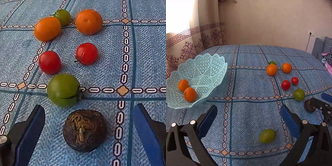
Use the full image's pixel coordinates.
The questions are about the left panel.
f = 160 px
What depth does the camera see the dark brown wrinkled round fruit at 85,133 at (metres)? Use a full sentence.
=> Seen from the camera, the dark brown wrinkled round fruit at 85,133 lies at a depth of 0.126 m.
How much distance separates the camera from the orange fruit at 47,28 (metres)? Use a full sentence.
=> The range from the camera to the orange fruit at 47,28 is 0.235 m.
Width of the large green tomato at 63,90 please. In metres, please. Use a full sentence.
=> The real-world width of the large green tomato at 63,90 is close to 0.034 m.
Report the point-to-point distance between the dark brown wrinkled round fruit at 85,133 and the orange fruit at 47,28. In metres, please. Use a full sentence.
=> The actual distance between the dark brown wrinkled round fruit at 85,133 and the orange fruit at 47,28 is close to 0.166 m.
